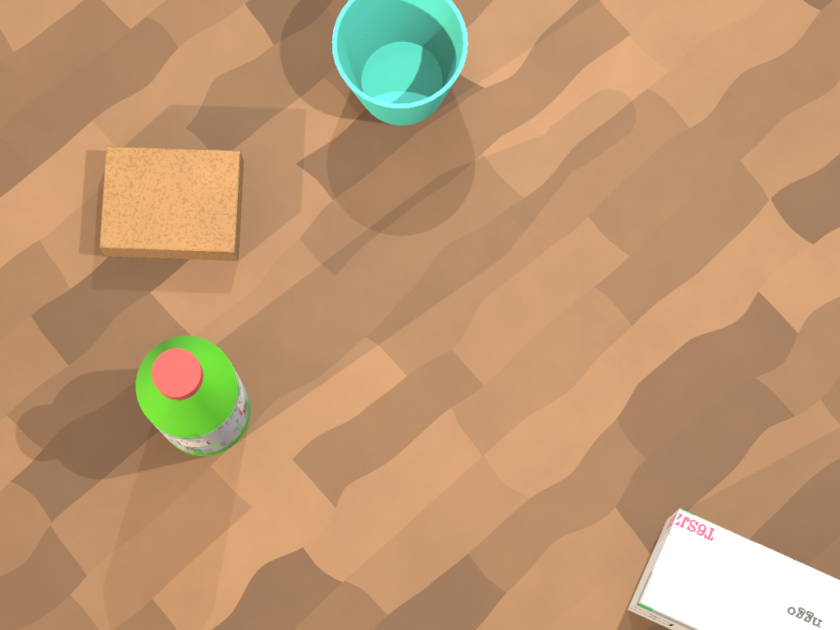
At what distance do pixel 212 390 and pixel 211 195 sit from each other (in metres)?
0.181

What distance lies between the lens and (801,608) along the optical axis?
1354mm

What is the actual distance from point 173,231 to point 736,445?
407 mm

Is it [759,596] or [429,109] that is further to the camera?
[429,109]

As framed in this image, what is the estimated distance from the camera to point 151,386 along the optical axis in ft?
4.364

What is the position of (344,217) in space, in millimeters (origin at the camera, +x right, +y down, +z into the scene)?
(-52, -67, 1486)

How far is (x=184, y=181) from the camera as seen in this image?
1461 millimetres

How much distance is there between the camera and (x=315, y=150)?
4.904 feet

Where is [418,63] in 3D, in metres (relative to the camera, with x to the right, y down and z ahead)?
(-0.001, -0.176, 1.501)

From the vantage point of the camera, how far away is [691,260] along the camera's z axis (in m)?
1.478

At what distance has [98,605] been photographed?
1.438m

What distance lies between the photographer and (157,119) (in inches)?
59.04

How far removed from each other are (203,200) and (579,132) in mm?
266

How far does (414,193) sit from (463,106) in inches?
2.80

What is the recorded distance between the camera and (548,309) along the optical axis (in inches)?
57.97

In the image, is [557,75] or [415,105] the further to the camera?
[557,75]

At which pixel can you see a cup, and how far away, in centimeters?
(399, 55), 150.3 centimeters
